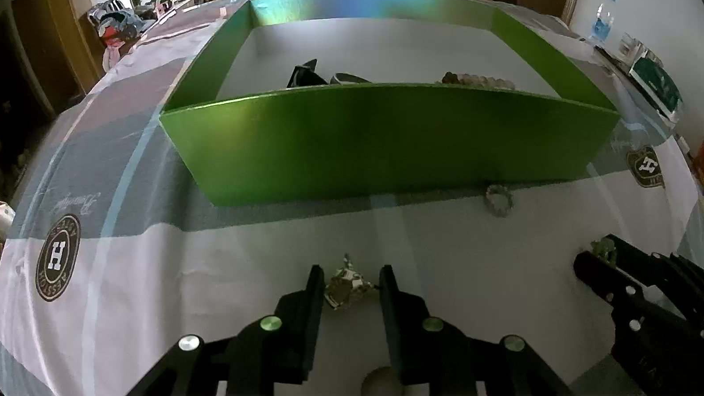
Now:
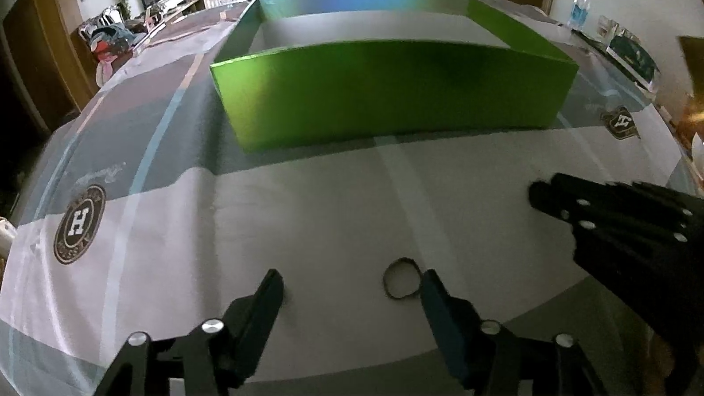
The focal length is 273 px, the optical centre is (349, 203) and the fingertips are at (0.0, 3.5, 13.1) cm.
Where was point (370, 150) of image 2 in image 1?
[363, 215]
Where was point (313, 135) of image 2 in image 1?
[294, 191]
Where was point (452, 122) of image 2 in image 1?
[467, 178]
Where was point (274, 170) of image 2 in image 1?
[247, 234]
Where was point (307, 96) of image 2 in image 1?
[286, 150]
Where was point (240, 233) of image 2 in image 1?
[207, 315]
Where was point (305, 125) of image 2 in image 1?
[284, 181]
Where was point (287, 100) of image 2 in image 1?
[260, 154]
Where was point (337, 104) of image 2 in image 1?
[326, 160]
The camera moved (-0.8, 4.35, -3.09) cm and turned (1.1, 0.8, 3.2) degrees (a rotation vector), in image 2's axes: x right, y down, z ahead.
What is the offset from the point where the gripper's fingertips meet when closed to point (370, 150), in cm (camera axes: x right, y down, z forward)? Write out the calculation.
In image 1: (363, 215)
Lens distortion: small
Corrected for the turn = (363, 215) rotated by (-1.1, -0.8, -3.2) degrees = (360, 220)
Parallax in y = 220 - 150 = 70 px
Pixels from centre = 220 - 203 = 17 px
Depth = (focal length * move down - pixels from centre * move ahead) / parallax = (273 * 4.35 - 17 * (-3.09)) / 70 = (1187.55 - (-52.53)) / 70 = 1240.08 / 70 = 17.7 cm
Right of the camera = (x - centre x) * depth / focal length = (370 - 349) * 17.7 / 273 = 1.4 cm
Down from the camera = (y - centre y) * depth / focal length = (150 - 203) * 17.7 / 273 = -3.4 cm
From the fingertips = (right, down, depth) - fingertips = (1.4, -3.4, 17.7) - (0.0, 3.5, 13.1) = (1.4, -6.9, 4.6) cm
Between the fingers? no
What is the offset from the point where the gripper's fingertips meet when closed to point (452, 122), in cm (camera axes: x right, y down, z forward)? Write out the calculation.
In image 1: (467, 178)
Lens distortion: too large to triangulate
Estimated depth ~ 18.1 cm
Right of the camera ~ 7.4 cm
Down from the camera ~ -5.9 cm
From the fingertips = (right, down, depth) - fingertips = (7.4, -5.9, 18.1) - (0.0, 3.5, 13.1) = (7.4, -9.4, 5.0) cm
Between the fingers? no
